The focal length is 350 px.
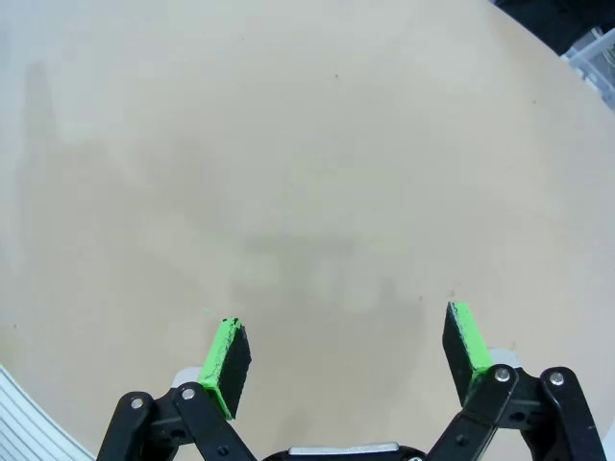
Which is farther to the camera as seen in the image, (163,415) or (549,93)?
(549,93)

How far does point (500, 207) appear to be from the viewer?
267mm

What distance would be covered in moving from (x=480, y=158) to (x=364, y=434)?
249mm

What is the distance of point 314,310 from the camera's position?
249mm

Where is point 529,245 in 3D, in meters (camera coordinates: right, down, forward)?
(0.198, 0.007, 0.266)

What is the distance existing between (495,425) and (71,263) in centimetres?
29.4

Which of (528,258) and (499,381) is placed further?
(528,258)

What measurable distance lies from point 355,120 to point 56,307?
29.3 centimetres

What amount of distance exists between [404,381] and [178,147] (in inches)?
10.00

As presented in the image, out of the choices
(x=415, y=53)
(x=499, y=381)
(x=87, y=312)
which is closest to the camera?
(x=499, y=381)

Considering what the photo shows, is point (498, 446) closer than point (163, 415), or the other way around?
point (163, 415)

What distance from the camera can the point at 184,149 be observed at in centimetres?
25.2

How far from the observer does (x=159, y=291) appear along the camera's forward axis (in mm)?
241

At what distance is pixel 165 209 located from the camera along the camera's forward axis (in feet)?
0.810

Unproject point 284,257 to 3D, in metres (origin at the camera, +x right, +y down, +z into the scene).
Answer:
(-0.017, 0.015, 0.251)

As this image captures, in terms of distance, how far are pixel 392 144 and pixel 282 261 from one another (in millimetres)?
126

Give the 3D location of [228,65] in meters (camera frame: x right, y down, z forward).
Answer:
(-0.067, -0.143, 0.261)

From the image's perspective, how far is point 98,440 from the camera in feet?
0.735

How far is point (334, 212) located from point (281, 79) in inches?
4.67

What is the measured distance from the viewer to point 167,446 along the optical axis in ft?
0.276

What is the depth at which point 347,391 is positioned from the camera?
0.803 feet

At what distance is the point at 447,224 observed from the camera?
0.860ft

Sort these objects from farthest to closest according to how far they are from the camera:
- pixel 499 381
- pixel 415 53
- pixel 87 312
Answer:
pixel 415 53 > pixel 87 312 > pixel 499 381
